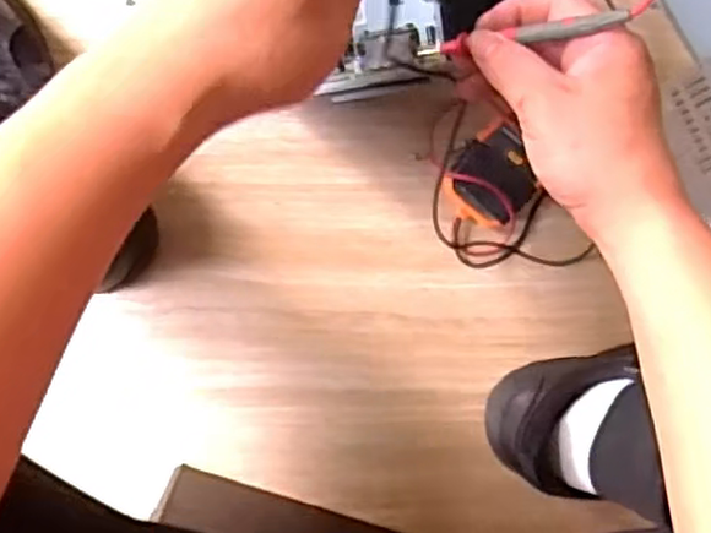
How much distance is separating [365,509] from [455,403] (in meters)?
0.106

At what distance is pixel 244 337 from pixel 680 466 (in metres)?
0.389

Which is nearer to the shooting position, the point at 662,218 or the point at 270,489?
the point at 662,218

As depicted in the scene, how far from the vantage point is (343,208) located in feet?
2.123

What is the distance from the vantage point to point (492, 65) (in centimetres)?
39.2

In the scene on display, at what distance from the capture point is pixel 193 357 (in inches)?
25.88

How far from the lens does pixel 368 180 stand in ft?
2.105

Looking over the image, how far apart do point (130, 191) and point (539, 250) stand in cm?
44.6

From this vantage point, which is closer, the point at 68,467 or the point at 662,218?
the point at 662,218

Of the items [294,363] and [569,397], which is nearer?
[569,397]

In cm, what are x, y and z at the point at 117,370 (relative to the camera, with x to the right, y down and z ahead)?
(-17.3, 7.4, 64.1)

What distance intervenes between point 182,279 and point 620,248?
36.8 centimetres

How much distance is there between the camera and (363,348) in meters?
0.668

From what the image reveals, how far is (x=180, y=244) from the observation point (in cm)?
63.7

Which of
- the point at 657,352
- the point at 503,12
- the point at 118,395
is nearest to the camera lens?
the point at 657,352

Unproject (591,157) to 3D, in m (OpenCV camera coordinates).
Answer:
(0.104, -0.048, 0.367)

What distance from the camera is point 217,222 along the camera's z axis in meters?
0.639

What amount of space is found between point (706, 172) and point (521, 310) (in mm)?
181

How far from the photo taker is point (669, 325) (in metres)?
0.346

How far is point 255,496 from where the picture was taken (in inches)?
26.26

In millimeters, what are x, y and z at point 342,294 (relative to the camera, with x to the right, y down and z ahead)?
(-10, 20, 662)

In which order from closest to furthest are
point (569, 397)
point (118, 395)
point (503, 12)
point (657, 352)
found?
point (657, 352) < point (503, 12) < point (569, 397) < point (118, 395)
